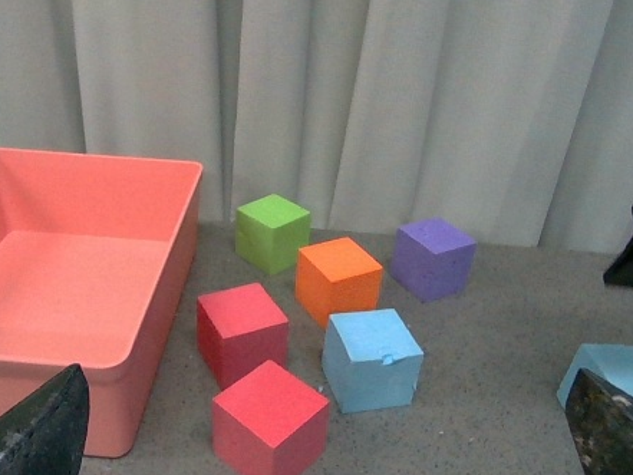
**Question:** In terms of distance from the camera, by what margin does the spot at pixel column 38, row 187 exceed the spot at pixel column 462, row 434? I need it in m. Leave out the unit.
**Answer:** 0.173

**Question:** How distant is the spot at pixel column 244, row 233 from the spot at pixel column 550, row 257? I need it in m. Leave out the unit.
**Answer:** 0.384

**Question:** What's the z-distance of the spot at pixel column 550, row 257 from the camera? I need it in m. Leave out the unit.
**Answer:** 0.736

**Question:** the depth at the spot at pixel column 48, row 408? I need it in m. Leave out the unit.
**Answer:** 0.080

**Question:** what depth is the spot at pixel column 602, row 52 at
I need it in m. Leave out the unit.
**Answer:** 0.655

